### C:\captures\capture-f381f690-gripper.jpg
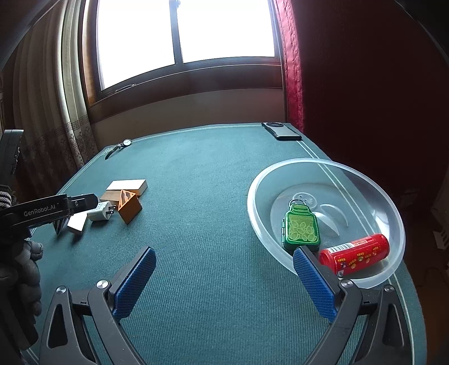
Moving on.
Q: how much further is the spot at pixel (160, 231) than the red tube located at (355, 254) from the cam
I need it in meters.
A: 0.087
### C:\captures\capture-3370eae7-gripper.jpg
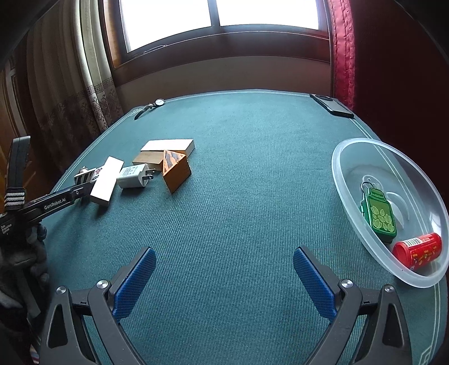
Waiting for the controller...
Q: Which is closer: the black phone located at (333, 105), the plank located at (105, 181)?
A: plank
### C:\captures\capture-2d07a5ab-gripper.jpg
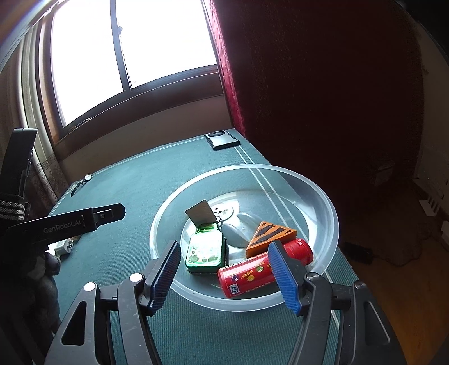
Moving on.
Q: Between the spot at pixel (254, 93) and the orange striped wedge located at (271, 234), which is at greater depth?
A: spot at pixel (254, 93)
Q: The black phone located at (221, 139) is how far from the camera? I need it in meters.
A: 0.500
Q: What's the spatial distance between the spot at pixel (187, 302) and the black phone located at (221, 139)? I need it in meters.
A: 0.449
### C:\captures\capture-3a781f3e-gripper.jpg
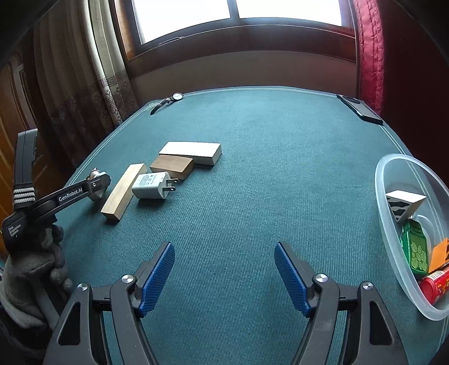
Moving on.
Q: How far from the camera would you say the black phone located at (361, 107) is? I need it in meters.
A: 0.300
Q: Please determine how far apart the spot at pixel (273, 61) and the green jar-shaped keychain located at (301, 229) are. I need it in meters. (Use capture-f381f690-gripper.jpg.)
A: 0.860
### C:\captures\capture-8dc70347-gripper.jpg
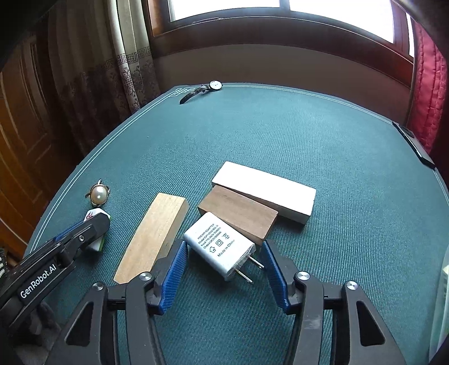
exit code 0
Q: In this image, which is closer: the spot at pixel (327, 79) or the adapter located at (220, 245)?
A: adapter located at (220, 245)
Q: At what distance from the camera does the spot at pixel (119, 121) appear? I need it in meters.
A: 0.675
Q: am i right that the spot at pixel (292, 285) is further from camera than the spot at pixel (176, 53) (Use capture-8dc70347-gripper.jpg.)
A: Nope.
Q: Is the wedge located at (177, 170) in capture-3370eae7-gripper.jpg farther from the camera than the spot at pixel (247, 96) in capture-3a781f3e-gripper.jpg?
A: Nope.
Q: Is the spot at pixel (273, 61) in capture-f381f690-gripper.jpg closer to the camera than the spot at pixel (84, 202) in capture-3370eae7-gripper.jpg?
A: Nope.
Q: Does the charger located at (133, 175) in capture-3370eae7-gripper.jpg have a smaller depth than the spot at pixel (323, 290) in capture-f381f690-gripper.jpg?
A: Nope.
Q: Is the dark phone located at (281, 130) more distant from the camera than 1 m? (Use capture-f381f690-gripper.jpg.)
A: Nope.
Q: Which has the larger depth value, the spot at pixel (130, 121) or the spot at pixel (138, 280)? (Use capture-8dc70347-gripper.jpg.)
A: spot at pixel (130, 121)
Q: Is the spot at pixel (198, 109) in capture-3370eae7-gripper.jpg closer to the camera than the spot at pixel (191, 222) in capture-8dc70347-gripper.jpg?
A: Nope.
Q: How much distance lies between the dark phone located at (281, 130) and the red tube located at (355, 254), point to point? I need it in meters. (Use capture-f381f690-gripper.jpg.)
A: 0.424
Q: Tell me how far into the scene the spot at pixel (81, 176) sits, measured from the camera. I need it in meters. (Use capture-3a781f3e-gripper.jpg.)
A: 0.295
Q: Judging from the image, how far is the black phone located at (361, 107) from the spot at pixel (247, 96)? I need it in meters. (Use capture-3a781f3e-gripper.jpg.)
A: 0.309
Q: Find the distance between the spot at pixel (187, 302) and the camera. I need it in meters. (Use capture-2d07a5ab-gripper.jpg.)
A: 0.154
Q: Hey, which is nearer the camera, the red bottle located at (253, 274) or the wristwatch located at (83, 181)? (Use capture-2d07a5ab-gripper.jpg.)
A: red bottle
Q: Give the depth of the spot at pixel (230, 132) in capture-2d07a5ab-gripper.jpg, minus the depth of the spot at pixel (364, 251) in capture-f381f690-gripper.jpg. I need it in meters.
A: 0.445
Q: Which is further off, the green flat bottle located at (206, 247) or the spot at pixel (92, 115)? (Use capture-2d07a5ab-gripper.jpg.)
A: spot at pixel (92, 115)
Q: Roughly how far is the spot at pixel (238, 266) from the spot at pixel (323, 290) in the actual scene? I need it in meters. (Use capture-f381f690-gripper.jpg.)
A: 0.114
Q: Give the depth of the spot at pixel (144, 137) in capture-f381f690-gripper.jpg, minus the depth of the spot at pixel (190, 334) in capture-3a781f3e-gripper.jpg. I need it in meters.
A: 0.491
